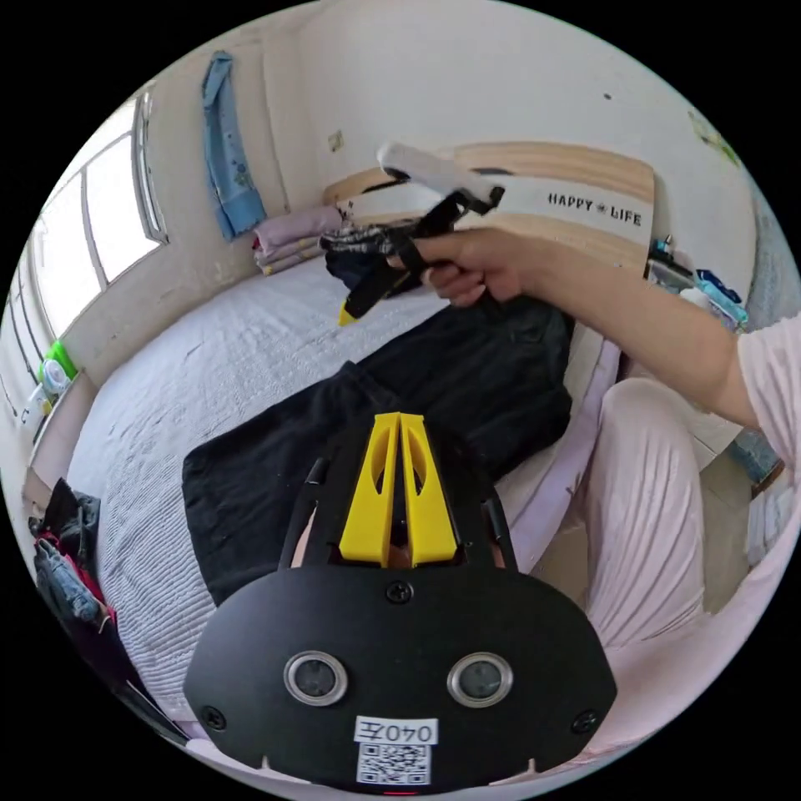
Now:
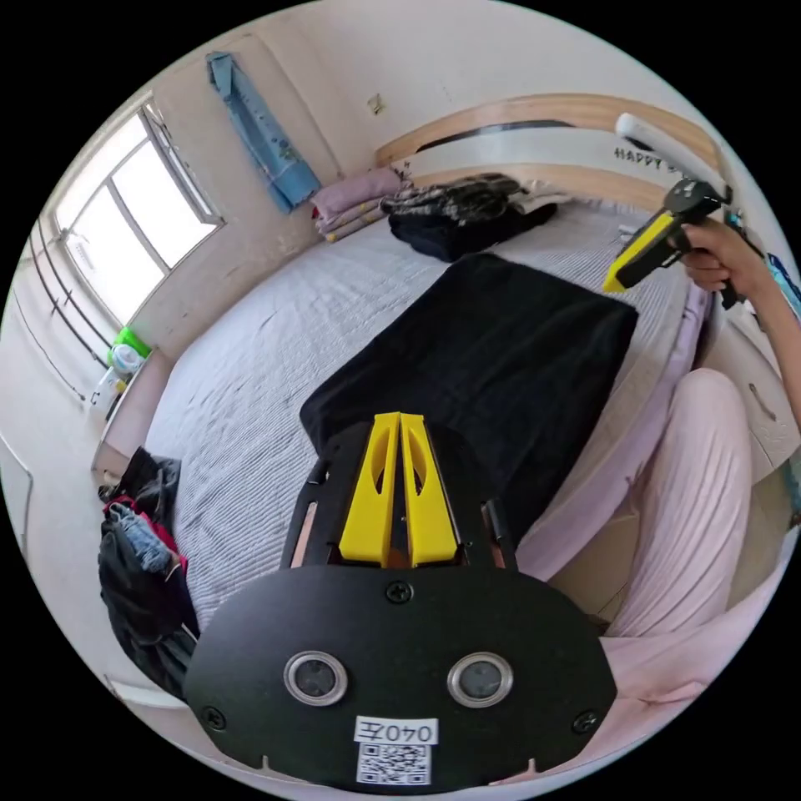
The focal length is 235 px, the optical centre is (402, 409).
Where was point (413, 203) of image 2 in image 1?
[351, 240]
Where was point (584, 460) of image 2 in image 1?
[524, 479]
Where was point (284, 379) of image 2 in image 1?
[206, 412]
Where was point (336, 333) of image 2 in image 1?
[262, 365]
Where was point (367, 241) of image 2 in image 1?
[302, 276]
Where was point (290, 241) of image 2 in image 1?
[227, 270]
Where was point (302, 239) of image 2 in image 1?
[239, 270]
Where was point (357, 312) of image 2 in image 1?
[286, 345]
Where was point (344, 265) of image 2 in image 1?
[276, 299]
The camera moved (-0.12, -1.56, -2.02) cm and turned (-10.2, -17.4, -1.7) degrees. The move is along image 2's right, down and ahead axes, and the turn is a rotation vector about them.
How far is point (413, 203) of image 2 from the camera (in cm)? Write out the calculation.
In image 1: (351, 240)
Lens distortion: too large to triangulate
Depth by eye ≈ 64.8 cm
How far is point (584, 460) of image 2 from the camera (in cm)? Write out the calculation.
In image 1: (524, 479)
Lens distortion: too large to triangulate
Depth by eye ≈ 25.6 cm
